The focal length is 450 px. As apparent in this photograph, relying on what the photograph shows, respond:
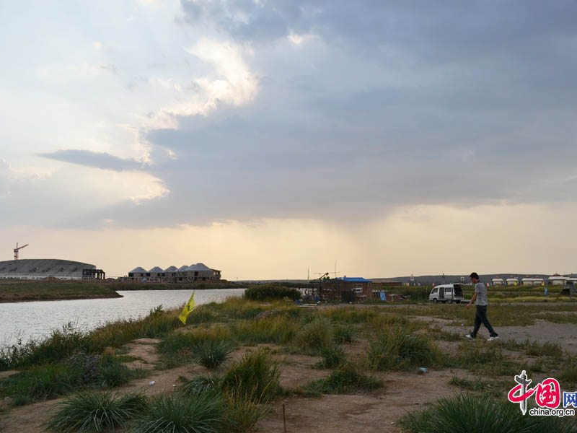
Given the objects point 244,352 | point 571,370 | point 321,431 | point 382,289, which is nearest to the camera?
point 321,431

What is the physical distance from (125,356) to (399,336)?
6770 mm

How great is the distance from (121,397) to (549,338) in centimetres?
1314

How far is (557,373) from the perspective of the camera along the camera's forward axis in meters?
8.68

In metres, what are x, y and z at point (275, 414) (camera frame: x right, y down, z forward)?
(-0.18, 2.81, 6.32)

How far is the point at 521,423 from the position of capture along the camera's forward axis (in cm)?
458

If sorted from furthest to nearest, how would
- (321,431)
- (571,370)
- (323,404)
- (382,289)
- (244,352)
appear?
(382,289) → (244,352) → (571,370) → (323,404) → (321,431)

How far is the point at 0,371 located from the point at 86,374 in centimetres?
374

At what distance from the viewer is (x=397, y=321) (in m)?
17.9

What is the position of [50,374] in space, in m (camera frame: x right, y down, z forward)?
(-4.57, 3.03, 8.47)

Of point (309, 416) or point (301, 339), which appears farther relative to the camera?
point (301, 339)

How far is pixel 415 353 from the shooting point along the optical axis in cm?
1017

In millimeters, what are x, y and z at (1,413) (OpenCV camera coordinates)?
(-4399, 3014, 6734)

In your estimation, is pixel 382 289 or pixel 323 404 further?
pixel 382 289

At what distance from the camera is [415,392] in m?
7.52

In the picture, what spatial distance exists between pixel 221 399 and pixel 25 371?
6637mm

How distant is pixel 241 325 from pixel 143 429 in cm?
1102

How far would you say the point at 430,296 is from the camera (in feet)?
134

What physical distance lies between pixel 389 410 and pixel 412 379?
2484 millimetres

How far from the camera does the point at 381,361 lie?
9.58 m

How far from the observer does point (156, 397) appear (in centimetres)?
627

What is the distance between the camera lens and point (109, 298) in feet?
246

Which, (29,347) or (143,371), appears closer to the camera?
(143,371)
